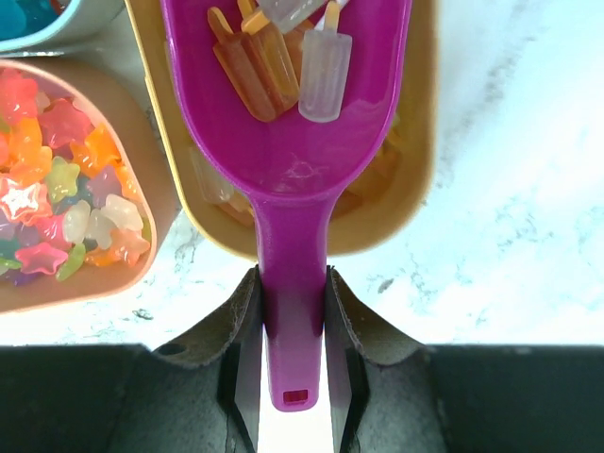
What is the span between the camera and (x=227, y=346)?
74mm

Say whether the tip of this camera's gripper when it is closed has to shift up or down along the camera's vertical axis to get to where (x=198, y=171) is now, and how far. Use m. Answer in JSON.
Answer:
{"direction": "up", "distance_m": 0.044}

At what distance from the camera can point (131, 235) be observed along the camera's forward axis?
0.182m

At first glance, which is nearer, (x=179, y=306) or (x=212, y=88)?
(x=212, y=88)

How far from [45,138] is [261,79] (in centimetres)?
11.7

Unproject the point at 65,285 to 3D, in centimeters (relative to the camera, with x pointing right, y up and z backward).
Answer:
(-11.6, -2.9, -18.1)

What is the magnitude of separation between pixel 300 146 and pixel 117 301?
179 mm

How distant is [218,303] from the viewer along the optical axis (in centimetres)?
22.8

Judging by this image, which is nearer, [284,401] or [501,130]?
[284,401]

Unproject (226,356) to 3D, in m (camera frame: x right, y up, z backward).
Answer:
(-0.014, -0.023, -0.067)

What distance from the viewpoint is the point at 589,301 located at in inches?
9.40

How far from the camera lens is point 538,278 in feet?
0.749

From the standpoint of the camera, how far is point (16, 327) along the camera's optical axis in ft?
0.760

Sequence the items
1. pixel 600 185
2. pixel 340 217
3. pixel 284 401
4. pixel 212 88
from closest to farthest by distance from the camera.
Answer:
pixel 212 88 → pixel 284 401 → pixel 340 217 → pixel 600 185

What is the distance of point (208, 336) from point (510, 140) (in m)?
0.178

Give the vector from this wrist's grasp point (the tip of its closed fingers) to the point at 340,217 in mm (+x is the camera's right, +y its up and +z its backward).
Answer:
(21, 26, -28)

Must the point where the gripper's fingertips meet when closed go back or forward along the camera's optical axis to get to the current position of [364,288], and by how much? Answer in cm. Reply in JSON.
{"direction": "forward", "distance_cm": 7.8}

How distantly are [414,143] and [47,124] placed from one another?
0.510 ft

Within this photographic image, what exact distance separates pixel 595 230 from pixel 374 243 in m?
0.151

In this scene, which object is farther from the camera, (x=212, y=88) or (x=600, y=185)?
(x=600, y=185)

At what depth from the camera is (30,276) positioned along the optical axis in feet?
0.612

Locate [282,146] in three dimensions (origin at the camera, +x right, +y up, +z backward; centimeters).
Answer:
(-0.5, 2.2, -10.3)

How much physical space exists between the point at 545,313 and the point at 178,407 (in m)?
0.267

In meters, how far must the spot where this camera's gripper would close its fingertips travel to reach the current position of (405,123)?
0.078

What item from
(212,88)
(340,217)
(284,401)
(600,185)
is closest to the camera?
(212,88)

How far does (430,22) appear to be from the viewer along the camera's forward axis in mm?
126

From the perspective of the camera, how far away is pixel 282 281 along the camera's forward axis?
119 mm
